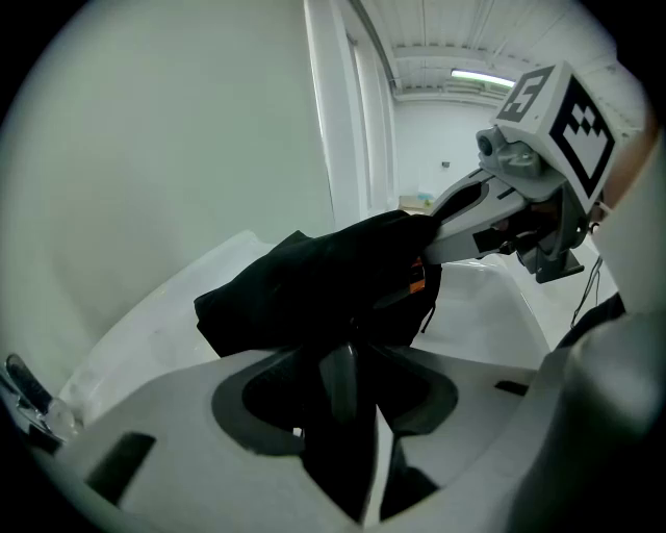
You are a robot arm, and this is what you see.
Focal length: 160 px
Query: Are the camera and the surface at [437, 191] more than 2 m apart?
Result: yes
Query: Which is at less depth: the surface at [451, 161] or the surface at [349, 166]? Tell me briefly.
Result: The surface at [349, 166], I think.
Query: Estimate how far from the lens the surface at [405, 183] is. Tell me briefly.
Result: About 3.02 m.
Query: Need depth of the surface at [304, 147] from the camera. Answer in a sentence.
Result: It's about 0.69 m away.
Query: What is the true 3D distance from the surface at [349, 166] to the surface at [393, 171]? Answer in a sentence.
Result: It's about 1.81 m.
Query: Tell me how far into the scene the surface at [393, 171] sits, measured from the camera. Answer in a sentence.
Result: It's about 2.22 m away.
Query: Would you say the surface at [326, 183] sits under 0.4 m away from the camera?
Result: no
Query: distance from the surface at [451, 161] to the surface at [437, 191]? Answer in a sentence.
Result: It comes to 0.68 m.
